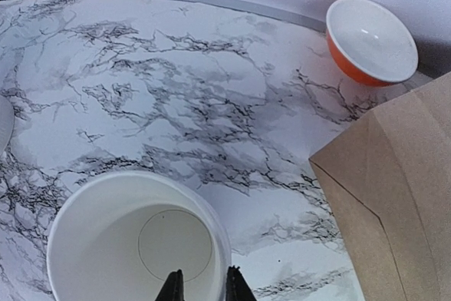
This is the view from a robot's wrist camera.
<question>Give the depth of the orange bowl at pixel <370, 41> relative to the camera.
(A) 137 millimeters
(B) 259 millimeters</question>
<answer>B</answer>
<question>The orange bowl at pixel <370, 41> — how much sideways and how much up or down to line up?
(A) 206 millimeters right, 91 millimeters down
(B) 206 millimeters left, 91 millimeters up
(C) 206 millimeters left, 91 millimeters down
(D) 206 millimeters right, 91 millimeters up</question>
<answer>D</answer>
